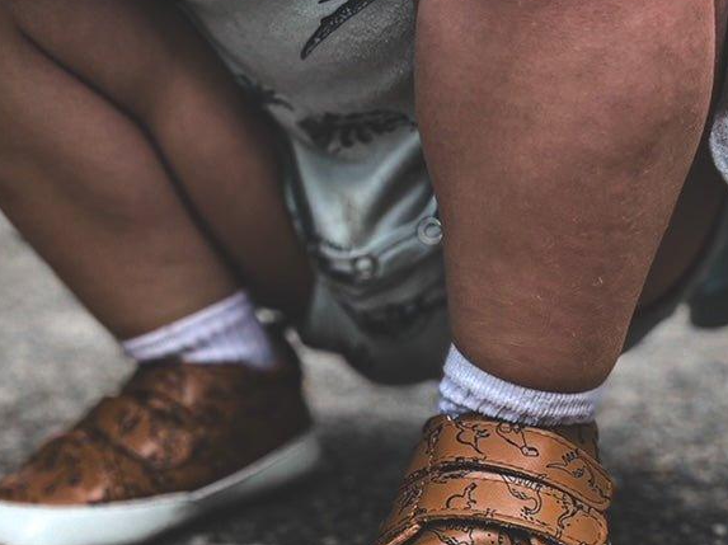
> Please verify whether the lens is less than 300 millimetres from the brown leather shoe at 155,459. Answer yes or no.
no
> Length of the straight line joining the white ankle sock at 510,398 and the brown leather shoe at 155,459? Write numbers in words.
one hundred fifty-six millimetres
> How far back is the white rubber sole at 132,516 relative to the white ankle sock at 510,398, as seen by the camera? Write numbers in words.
seventy-eight millimetres
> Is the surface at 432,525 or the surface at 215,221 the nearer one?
the surface at 432,525
